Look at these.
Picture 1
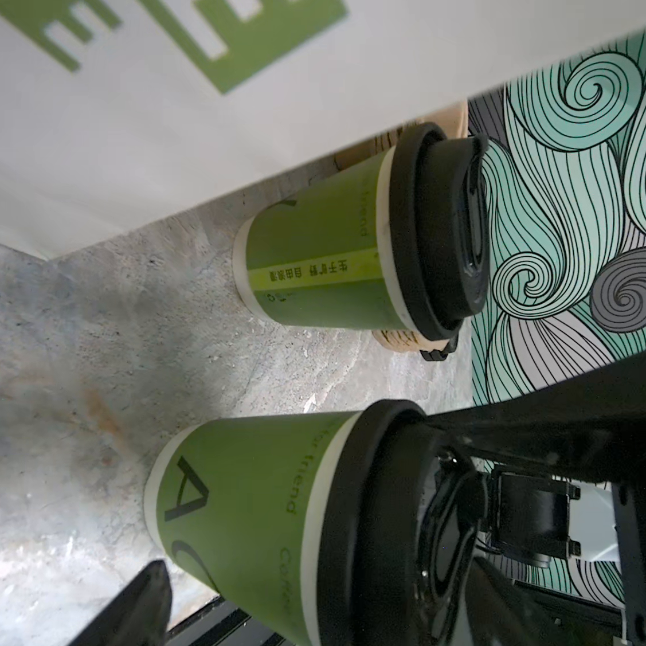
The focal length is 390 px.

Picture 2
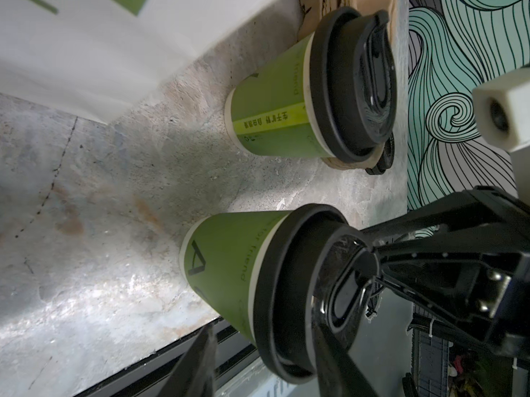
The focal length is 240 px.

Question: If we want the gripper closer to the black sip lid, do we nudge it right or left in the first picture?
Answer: right

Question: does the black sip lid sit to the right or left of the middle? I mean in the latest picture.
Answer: right

